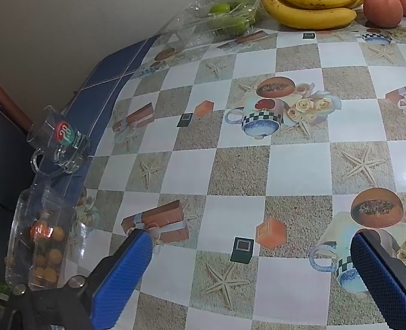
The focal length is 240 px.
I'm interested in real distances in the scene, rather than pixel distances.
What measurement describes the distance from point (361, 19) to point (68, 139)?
57.7 centimetres

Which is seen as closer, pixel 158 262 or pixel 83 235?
pixel 158 262

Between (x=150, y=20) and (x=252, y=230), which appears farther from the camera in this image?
(x=150, y=20)

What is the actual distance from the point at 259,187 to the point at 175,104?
0.676 ft

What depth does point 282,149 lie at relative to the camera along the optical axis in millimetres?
253

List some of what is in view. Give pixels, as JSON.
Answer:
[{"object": "glass mug", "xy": [58, 145]}]

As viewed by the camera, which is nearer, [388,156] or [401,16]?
[388,156]

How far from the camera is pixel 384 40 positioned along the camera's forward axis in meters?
0.257

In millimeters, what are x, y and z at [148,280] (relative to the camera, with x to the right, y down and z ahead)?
(-66, 130, 247)

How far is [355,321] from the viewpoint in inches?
5.45

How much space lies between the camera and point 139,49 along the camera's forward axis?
0.582m

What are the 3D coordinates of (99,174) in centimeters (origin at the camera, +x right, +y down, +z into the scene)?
(-17.4, 1.7, 37.7)

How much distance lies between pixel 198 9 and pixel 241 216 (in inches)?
18.98

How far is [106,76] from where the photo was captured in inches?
22.95

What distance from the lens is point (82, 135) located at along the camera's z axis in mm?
436

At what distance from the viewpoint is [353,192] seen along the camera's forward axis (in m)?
0.194

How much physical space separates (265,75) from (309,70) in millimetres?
65

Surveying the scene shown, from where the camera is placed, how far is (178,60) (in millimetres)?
442
